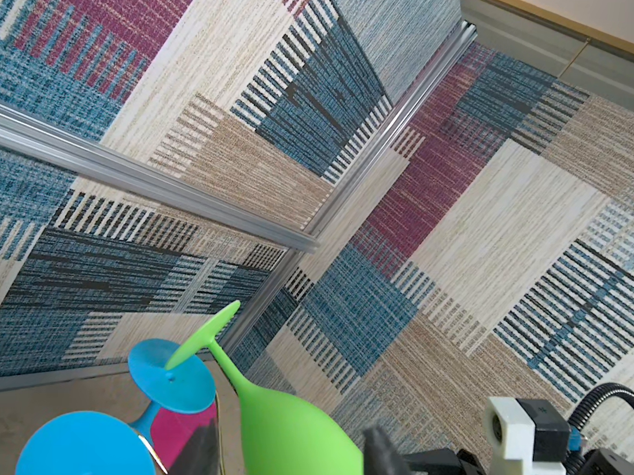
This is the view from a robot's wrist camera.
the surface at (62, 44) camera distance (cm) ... 37.7
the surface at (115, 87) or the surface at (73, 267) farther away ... surface at (73, 267)
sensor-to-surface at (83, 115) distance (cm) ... 43.7
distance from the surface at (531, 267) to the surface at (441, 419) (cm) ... 32.3
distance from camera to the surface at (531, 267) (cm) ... 75.5
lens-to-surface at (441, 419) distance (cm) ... 78.6
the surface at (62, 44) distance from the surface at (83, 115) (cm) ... 8.1
